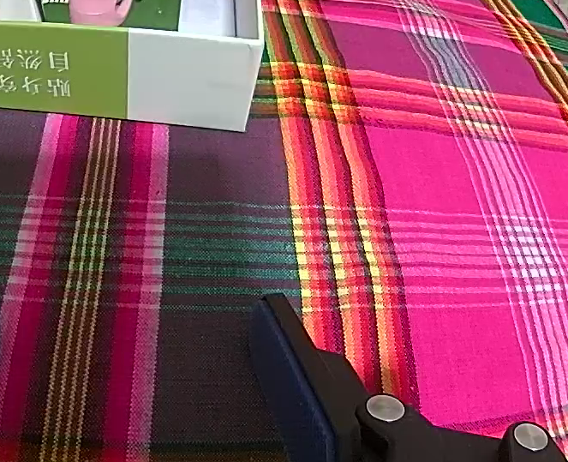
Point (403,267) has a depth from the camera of 15.2 centimeters.
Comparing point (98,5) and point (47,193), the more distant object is point (98,5).
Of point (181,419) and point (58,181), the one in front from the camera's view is point (181,419).
